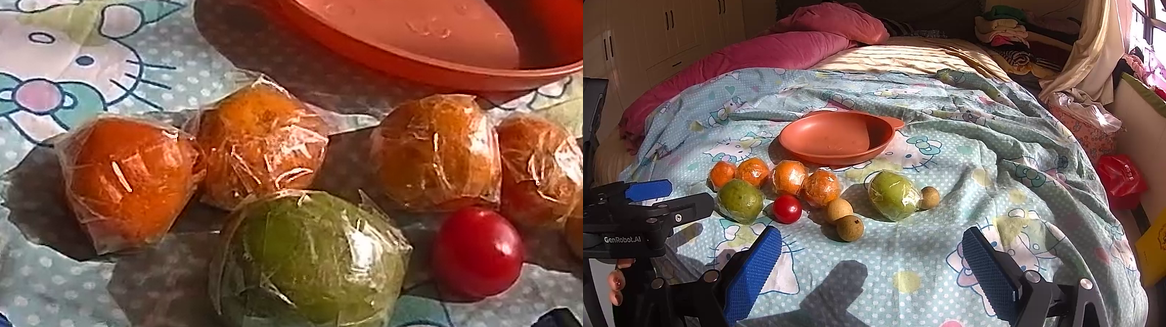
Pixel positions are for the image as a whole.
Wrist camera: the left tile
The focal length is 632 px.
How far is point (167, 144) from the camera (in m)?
0.17
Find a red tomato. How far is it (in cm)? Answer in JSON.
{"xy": [479, 251], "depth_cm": 18.4}
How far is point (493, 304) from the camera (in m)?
0.18
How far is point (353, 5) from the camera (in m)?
0.28
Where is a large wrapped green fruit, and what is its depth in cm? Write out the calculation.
Pixel: (310, 272)
Edge pixels: (215, 248), (397, 300)
Apparent span = √((397 - 215)² + (300 - 248)²) = 189 px
Real span ≈ 5.1 cm
Depth = focal length × real span / apparent span = 632 × 5.1 / 189 = 17.1 cm
